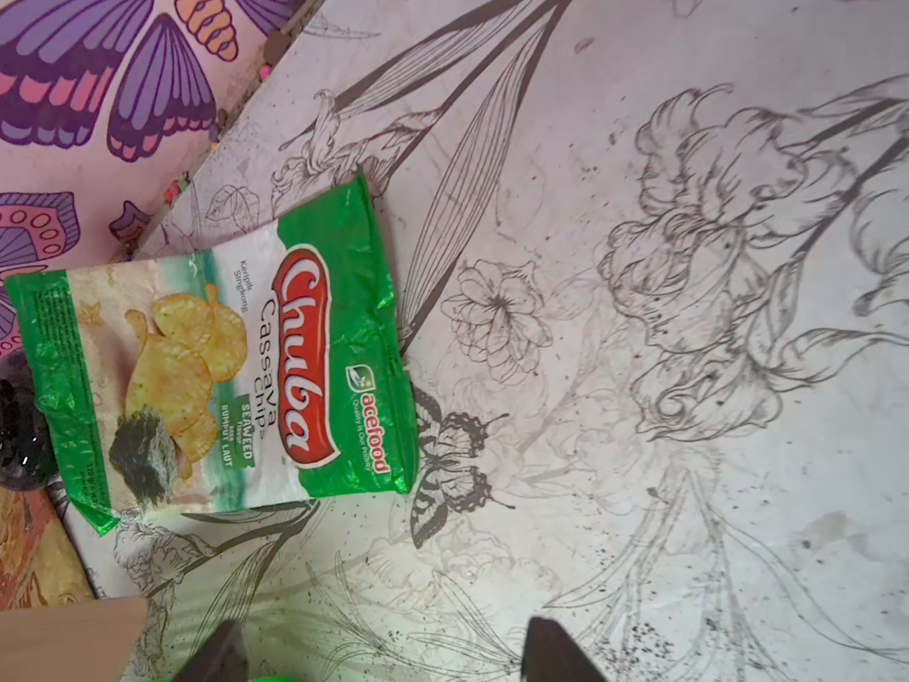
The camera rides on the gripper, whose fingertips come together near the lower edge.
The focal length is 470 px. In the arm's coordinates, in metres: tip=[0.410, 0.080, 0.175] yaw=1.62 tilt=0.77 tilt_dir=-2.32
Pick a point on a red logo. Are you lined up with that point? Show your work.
Red logo: pixel (303, 273)
Going straight down, the gripper lands at: (579, 509)
Gap right in the picture ≈ -0.170 m
Gap up in the picture ≈ 0.131 m
Picture right, in the arm's axes = (cos(yaw), sin(yaw)) = (cos(1.62), sin(1.62)) = (-0.049, 0.999)
Picture up, in the arm's axes = (-sin(yaw), cos(yaw)) = (-0.999, -0.049)
Move = gap right × picture right + gap up × picture up = -0.170 × (-0.049, 0.999) + 0.131 × (-0.999, -0.049) = (-0.123, -0.176) m
New position = tip + move = (0.410, 0.080) + (-0.123, -0.176) = (0.287, -0.096) m
Distance to move = √((-0.123)² + (-0.176)²) = 0.215 m
Lined up (within 0.02 m)? 0.215 ≥ 0.02, so no
